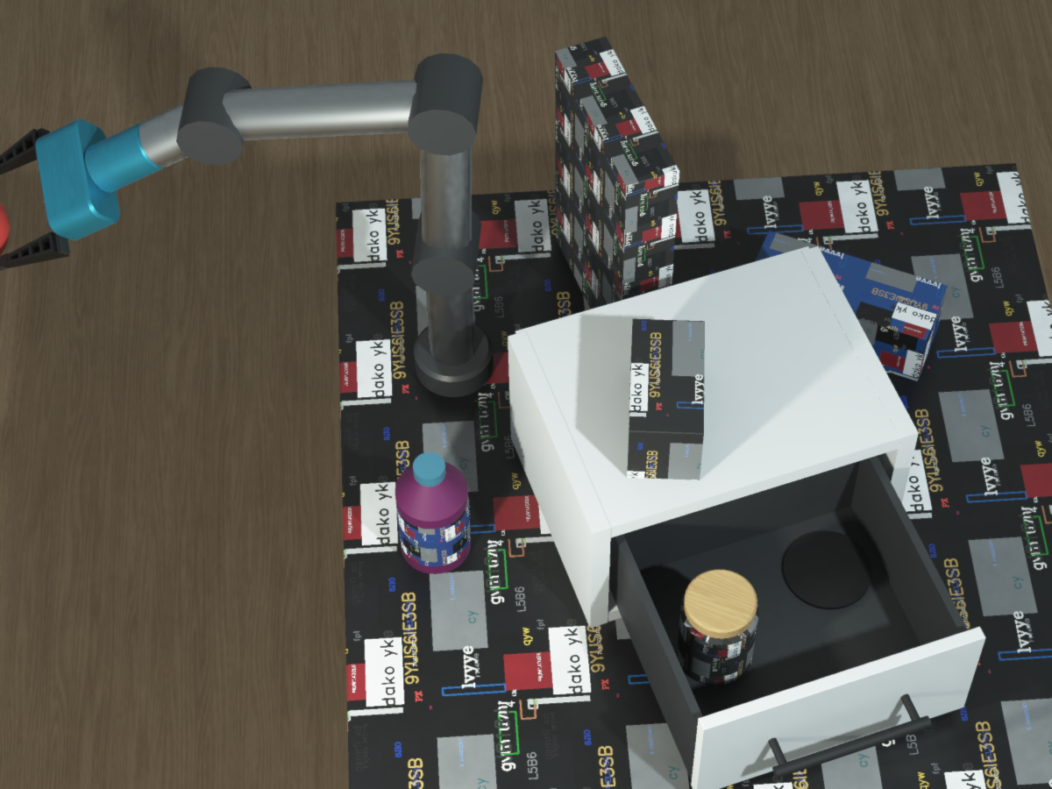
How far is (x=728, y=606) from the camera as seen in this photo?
2076mm

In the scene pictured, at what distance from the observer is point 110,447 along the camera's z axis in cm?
333.8

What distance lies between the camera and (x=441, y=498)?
2.155m

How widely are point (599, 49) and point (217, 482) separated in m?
1.273

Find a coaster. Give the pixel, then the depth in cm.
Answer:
[828, 570], 221.0 cm

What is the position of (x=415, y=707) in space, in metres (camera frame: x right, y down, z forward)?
(-0.104, 0.294, 2.160)

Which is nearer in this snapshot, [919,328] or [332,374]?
[919,328]

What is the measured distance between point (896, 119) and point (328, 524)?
45.15 inches

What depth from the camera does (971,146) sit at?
3.640 m

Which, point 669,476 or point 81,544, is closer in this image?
point 669,476

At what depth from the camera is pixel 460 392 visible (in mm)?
2348

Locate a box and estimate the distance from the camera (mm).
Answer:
[610,180], 2182 mm

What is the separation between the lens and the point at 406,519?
2.175 meters

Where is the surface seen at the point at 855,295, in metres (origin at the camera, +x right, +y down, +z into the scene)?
(0.333, -0.100, 2.335)

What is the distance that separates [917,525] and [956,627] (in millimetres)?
222

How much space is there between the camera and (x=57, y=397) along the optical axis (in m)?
3.389

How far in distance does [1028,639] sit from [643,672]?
369 millimetres

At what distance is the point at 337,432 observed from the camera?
3.348m

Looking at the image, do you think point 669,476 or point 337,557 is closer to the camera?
point 669,476
